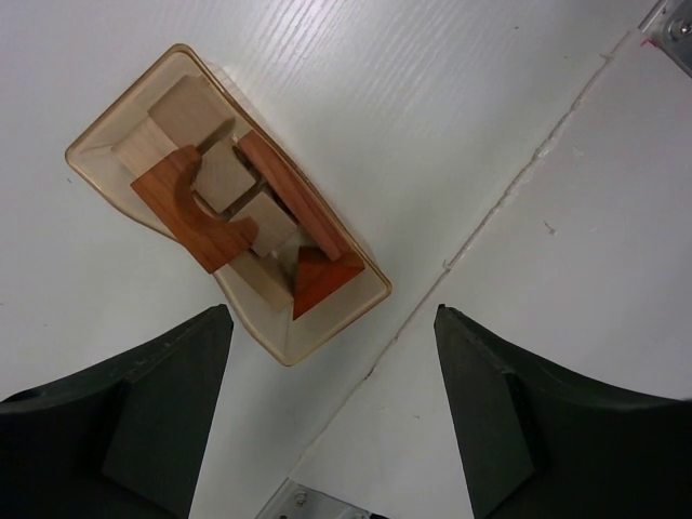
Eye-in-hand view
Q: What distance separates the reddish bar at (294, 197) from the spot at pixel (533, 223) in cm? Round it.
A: 17 centimeters
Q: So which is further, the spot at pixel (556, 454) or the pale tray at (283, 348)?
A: The pale tray at (283, 348)
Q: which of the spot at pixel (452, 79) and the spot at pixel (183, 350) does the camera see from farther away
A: The spot at pixel (452, 79)
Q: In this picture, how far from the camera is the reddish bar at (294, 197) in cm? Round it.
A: 25 centimeters
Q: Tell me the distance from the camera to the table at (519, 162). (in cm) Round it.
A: 28 centimeters
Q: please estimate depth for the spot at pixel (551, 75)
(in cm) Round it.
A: 26 centimeters
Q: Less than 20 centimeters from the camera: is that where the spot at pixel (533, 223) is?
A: No
